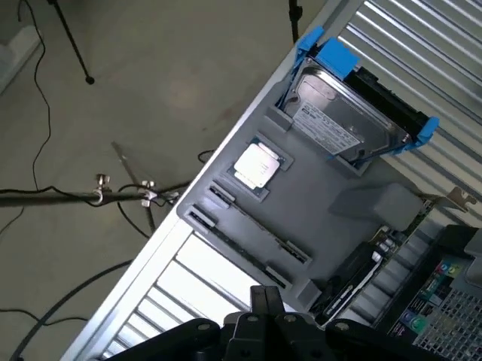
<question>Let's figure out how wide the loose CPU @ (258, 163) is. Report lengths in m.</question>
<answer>0.043 m</answer>
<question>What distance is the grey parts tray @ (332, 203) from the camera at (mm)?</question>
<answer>354 mm</answer>
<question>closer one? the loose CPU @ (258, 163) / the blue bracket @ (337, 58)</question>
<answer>the blue bracket</answer>
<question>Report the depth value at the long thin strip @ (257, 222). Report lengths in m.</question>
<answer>0.351 m</answer>
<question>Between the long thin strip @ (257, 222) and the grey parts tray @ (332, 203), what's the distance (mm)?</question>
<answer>93 mm</answer>
